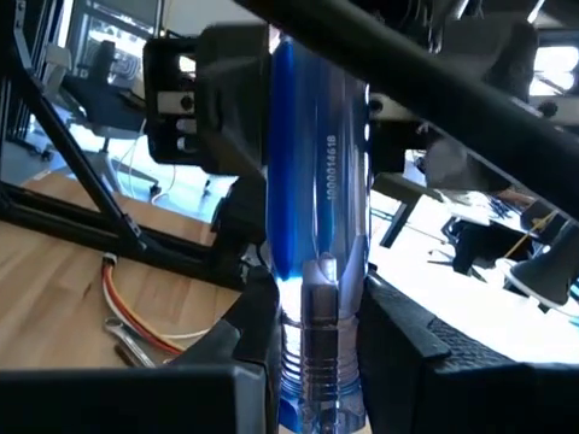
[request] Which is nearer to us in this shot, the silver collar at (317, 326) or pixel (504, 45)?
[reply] silver collar at (317, 326)
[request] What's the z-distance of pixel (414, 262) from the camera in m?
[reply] 1.222
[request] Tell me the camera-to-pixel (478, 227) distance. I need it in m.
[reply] 2.298
